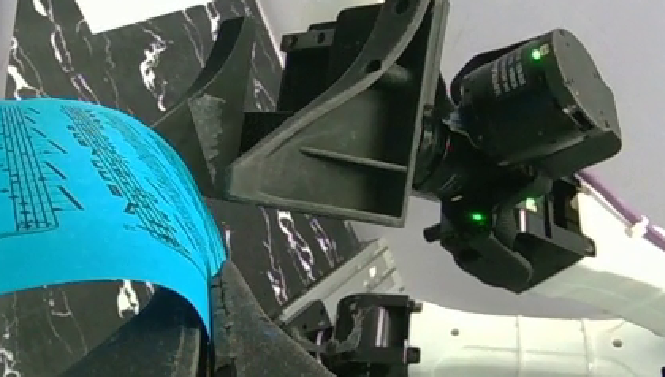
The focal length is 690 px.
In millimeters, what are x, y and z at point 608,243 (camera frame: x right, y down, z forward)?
(165, 33, 447)

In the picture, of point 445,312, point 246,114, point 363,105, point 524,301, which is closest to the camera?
point 363,105

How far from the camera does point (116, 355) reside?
0.279 feet

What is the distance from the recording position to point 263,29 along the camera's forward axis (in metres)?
0.840

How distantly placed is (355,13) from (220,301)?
0.246 meters

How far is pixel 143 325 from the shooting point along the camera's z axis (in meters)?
0.097

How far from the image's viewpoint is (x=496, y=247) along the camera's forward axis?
0.407 m

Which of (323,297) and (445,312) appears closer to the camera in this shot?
(445,312)

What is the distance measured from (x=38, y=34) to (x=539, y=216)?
0.405 m

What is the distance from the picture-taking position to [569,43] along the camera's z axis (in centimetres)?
35.7

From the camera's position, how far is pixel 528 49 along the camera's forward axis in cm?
34.8

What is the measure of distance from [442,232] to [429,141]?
0.077m

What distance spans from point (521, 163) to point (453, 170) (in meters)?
0.035

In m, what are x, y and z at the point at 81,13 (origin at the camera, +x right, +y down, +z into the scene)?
(-0.225, -0.158, 0.587)

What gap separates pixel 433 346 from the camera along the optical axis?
586 millimetres

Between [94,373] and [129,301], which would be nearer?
[94,373]

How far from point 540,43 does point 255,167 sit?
16.9 cm

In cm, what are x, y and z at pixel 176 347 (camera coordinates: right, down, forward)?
(-2.1, 2.1, 8.9)

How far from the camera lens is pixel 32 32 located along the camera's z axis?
53.3cm

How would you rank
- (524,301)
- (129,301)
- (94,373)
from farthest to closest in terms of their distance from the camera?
(524,301), (129,301), (94,373)

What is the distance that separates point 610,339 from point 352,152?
377 mm

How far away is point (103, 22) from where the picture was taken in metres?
0.608

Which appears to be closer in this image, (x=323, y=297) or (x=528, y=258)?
(x=528, y=258)
